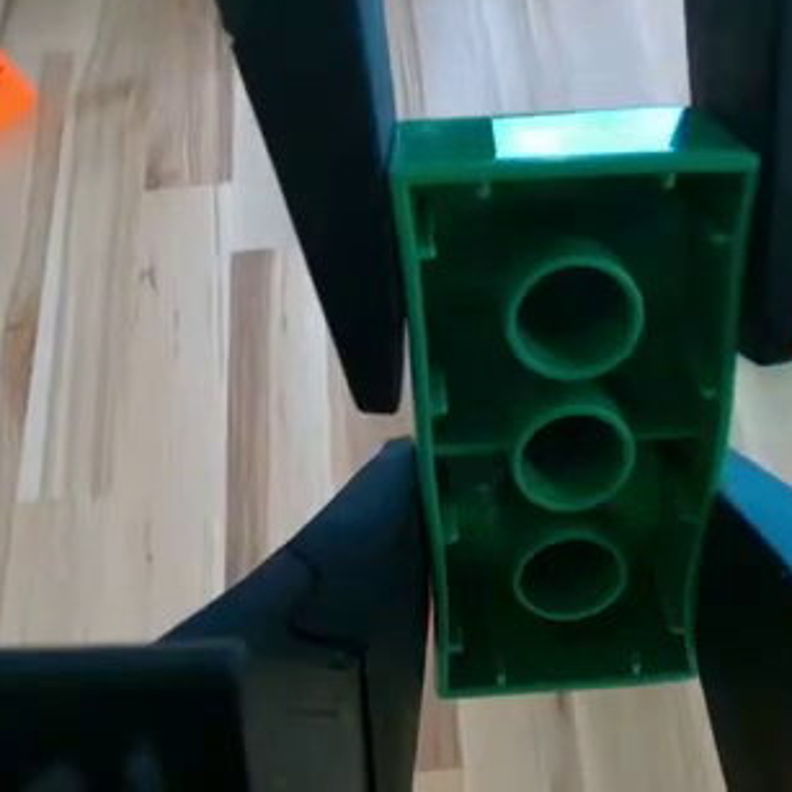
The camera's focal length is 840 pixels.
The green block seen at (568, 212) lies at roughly 3 inches from the camera.
